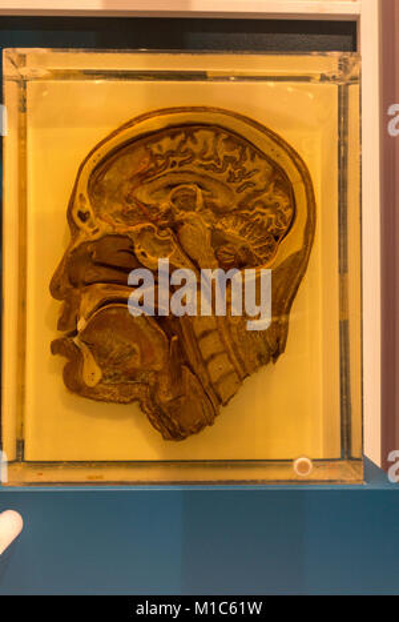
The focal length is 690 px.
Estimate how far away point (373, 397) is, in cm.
59.7
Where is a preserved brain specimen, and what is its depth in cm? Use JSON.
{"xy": [194, 229], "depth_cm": 53.8}
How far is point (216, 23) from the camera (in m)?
0.586
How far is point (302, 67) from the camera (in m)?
0.547
